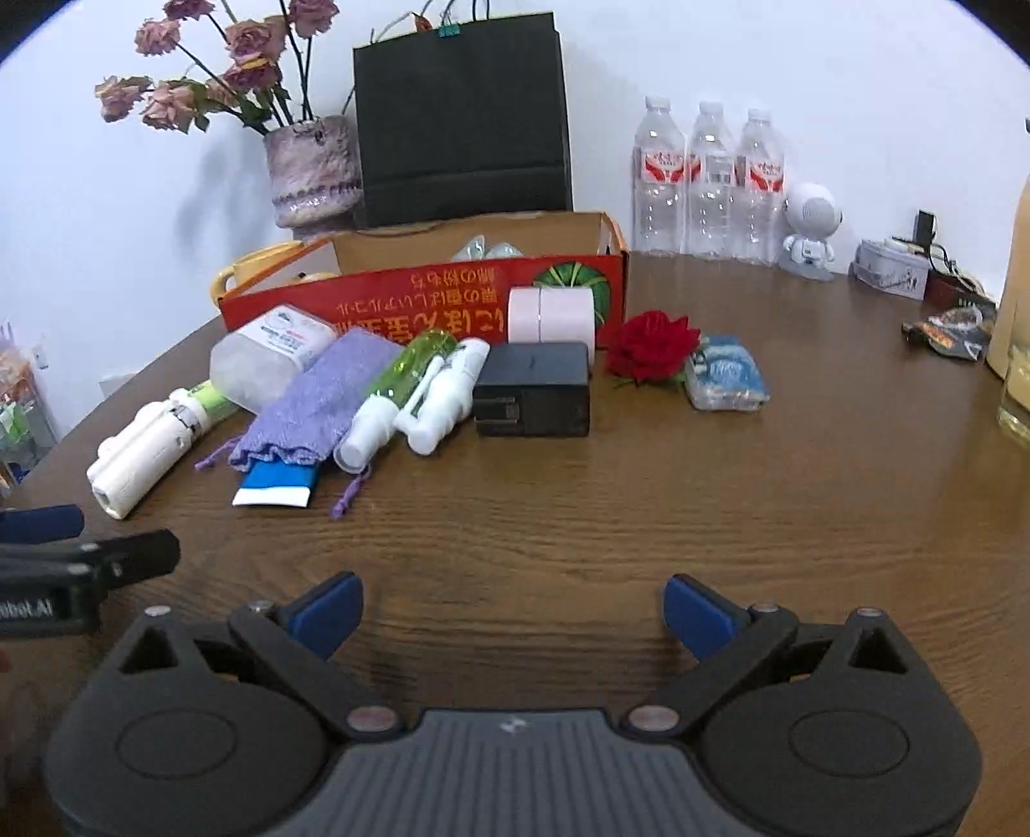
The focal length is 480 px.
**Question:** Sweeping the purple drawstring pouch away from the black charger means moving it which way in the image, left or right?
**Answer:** Left

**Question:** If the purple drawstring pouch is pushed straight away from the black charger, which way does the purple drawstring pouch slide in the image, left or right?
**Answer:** Left

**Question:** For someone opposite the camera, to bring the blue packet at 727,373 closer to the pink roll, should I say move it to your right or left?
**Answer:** Right

